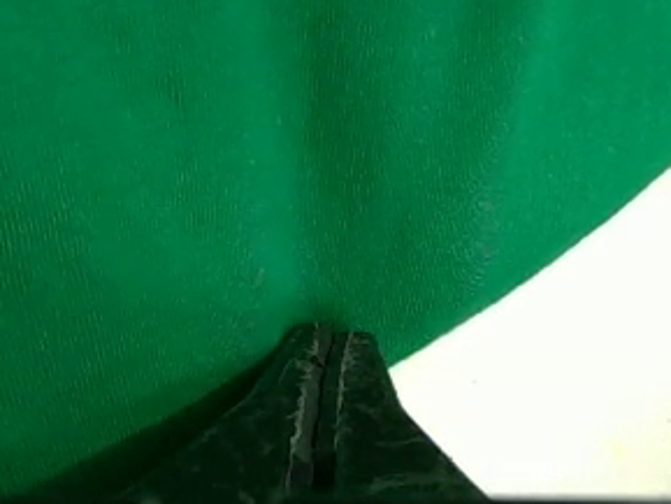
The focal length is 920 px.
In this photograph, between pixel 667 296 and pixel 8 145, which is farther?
pixel 667 296

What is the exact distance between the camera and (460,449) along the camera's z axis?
20.2 cm

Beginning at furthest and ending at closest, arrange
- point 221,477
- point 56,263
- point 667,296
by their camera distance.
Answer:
1. point 667,296
2. point 56,263
3. point 221,477

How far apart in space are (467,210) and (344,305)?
0.030 metres

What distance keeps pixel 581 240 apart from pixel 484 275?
3.9cm

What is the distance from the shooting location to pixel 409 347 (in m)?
0.163

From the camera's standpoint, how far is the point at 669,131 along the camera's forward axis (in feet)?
0.696

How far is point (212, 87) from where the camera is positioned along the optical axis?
0.397 feet

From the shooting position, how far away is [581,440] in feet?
0.798

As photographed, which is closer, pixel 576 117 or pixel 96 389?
pixel 96 389

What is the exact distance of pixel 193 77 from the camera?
0.389 feet

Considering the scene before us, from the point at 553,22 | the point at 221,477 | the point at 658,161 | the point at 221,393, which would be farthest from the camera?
the point at 658,161

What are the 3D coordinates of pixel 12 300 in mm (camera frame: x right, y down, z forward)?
(-38, 6, 109)

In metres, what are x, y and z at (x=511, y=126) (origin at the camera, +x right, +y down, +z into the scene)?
(0.032, -0.023, 0.165)

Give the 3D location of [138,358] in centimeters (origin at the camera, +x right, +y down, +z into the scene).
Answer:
(-2.6, 1.4, 12.3)

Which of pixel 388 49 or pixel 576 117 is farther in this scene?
pixel 576 117

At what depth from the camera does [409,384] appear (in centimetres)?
18.2

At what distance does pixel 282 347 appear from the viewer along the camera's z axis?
0.447 ft

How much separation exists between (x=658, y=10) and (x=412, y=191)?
0.084 meters

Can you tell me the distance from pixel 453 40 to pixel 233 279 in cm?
5.6

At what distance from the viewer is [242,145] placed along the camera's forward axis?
12.7 cm
